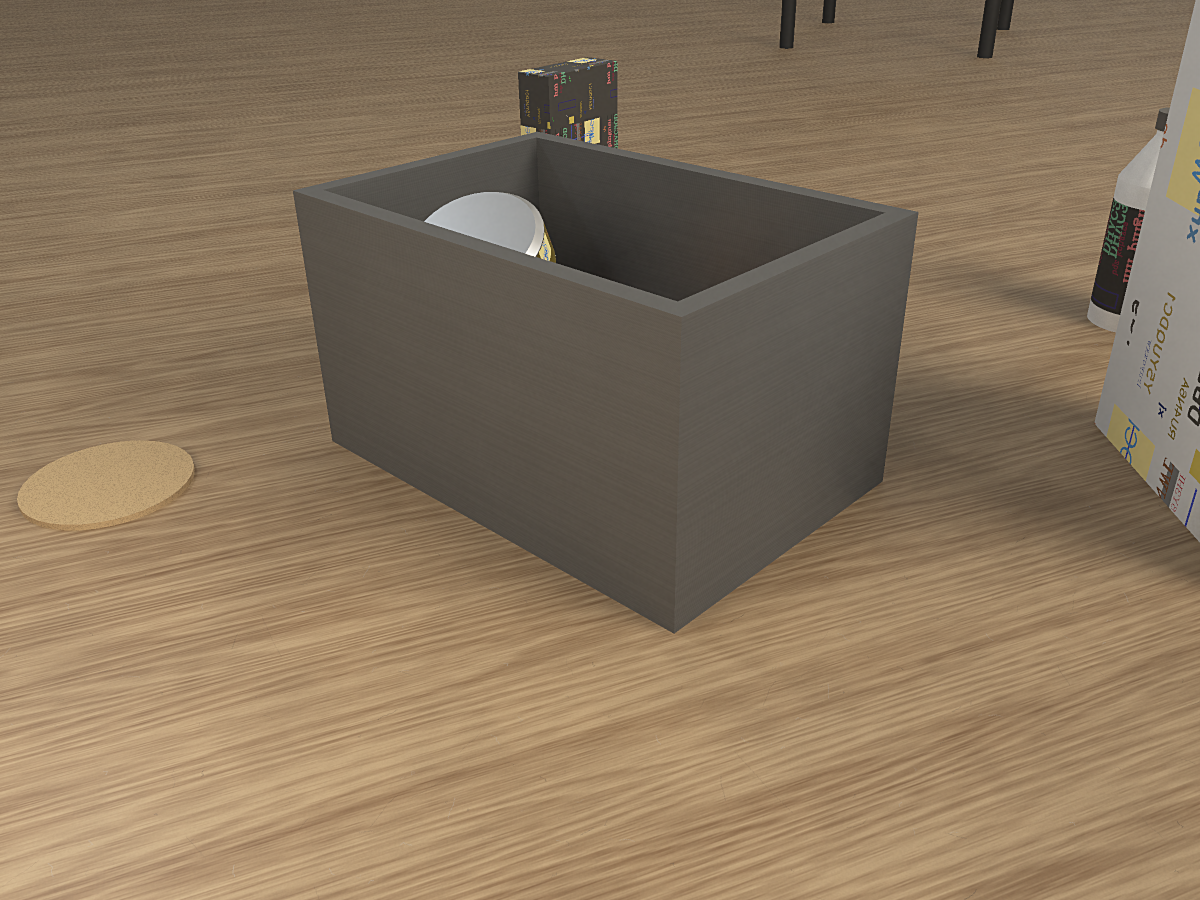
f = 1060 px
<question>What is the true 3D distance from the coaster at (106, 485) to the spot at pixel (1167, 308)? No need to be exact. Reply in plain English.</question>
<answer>They're about 65 cm apart.</answer>
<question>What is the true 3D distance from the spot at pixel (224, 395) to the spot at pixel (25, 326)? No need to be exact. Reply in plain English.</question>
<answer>They're about 25 cm apart.</answer>
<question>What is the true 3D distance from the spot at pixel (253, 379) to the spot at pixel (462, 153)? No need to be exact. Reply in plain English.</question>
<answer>They're about 24 cm apart.</answer>
